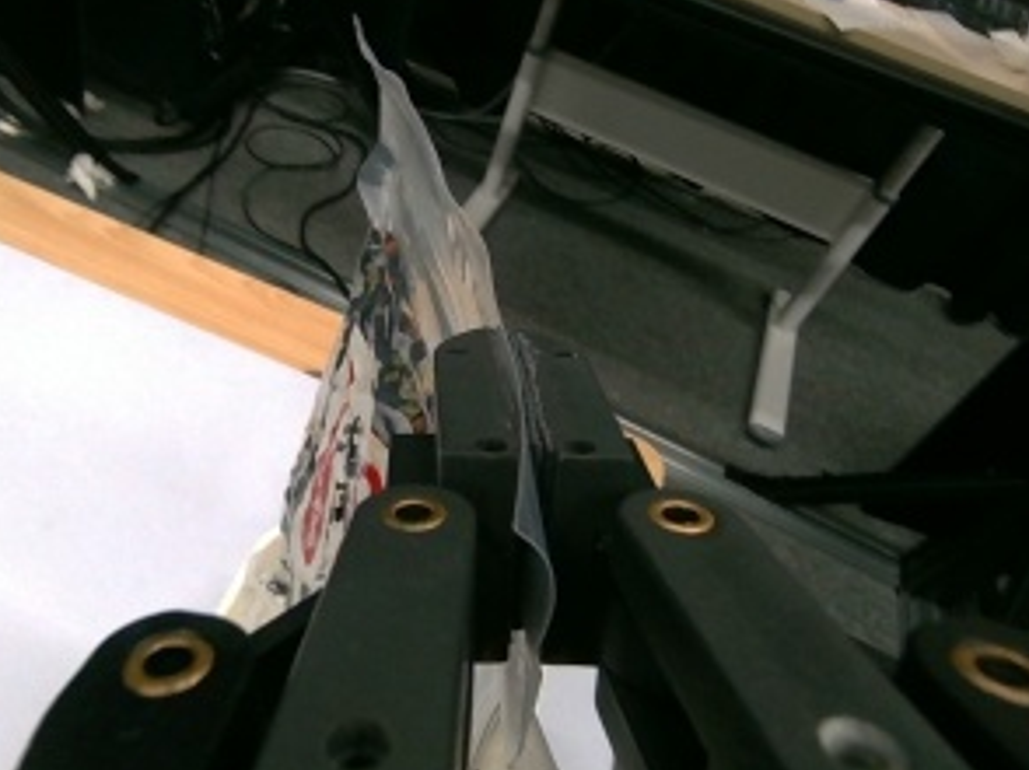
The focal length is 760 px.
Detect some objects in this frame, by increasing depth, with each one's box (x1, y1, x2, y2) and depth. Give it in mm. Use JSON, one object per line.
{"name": "black cable", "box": [144, 94, 262, 234], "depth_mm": 1752}
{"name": "black cable", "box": [242, 102, 368, 301], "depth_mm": 1822}
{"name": "black cable", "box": [416, 80, 514, 122], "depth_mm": 1945}
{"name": "black cable", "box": [424, 112, 798, 242], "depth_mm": 1972}
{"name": "black cable", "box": [266, 66, 364, 130], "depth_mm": 1973}

